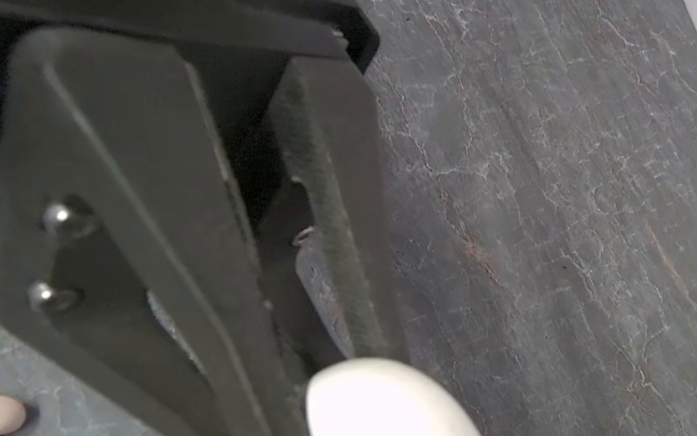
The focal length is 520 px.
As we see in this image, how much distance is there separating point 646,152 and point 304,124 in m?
0.432

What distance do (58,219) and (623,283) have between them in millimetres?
374

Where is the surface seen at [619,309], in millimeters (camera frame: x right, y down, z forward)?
(204, 62, 350)

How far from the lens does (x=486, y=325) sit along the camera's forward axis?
322 millimetres

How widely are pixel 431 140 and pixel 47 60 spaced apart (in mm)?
320

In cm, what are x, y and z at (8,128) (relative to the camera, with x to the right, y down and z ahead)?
(-4.5, -1.0, 8.9)

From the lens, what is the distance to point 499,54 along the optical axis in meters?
0.443

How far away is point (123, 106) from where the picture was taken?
0.270 ft

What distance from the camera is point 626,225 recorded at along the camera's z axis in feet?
1.276

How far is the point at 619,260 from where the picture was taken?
370 millimetres

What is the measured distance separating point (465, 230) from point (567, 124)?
0.153 meters

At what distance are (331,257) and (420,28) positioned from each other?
0.364m

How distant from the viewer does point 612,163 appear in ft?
1.373

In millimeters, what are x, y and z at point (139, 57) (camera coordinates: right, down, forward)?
(-27, -20, 87)

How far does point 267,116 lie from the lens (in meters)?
0.119

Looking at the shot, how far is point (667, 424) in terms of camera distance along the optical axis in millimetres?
312

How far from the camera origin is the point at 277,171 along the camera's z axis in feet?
0.389
